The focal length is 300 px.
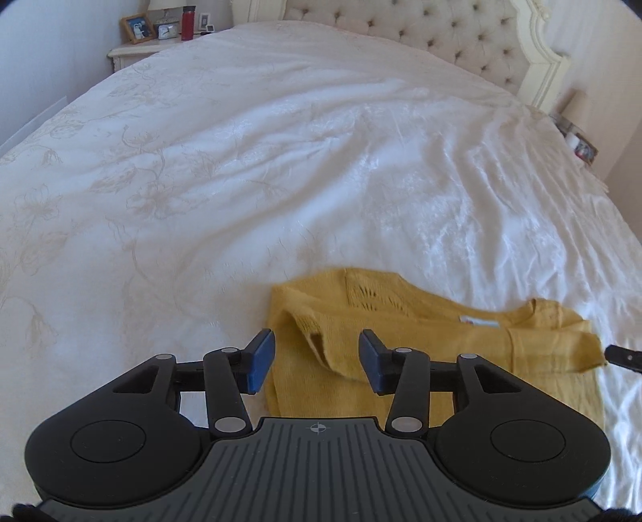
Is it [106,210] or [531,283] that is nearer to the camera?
[106,210]

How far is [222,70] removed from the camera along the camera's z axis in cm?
47.2

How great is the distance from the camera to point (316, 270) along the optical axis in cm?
25.4

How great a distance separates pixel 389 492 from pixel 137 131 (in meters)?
0.439

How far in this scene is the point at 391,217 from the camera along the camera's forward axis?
31.5cm

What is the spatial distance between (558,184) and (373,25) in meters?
1.051

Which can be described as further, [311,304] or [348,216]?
[348,216]

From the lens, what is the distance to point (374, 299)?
24.8cm

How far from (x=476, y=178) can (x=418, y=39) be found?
1.104 metres

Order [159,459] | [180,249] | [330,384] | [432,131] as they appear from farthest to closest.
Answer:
[432,131] → [180,249] → [330,384] → [159,459]

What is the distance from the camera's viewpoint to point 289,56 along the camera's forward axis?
59.2 cm

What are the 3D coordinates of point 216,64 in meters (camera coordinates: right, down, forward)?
(-0.211, -0.426, 0.488)

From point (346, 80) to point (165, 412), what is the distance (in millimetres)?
691

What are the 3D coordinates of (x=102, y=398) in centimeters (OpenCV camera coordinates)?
(-5.9, 3.5, 6.0)

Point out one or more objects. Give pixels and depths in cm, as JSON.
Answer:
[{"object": "tufted headboard", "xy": [441, 36], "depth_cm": 98.9}, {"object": "bed", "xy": [240, 180], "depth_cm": 30.2}, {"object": "yellow knit sweater", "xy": [441, 345], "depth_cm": 22.5}]

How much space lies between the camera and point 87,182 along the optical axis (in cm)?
24.9

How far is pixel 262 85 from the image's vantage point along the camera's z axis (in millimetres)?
464

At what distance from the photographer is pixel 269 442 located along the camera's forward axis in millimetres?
56
